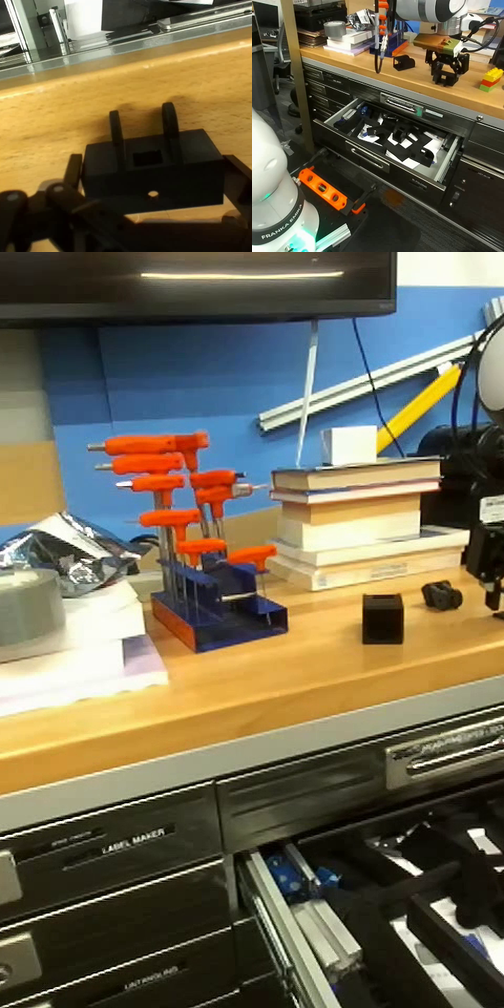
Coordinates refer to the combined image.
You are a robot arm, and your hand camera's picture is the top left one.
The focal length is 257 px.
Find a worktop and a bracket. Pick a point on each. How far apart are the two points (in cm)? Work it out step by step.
Worktop: pixel (11, 140), depth ≈ 17.1 cm
Bracket: pixel (152, 176), depth ≈ 13.2 cm
Difference across the image ≈ 8.8 cm
Depth difference = 17.1 - 13.2 = 3.9 cm
Distance = √(difference across the image² + depth difference²) = √(8.8² + 3.9²) = 9.6 cm
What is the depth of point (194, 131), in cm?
15.7
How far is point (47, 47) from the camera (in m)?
0.326
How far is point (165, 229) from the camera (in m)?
0.090
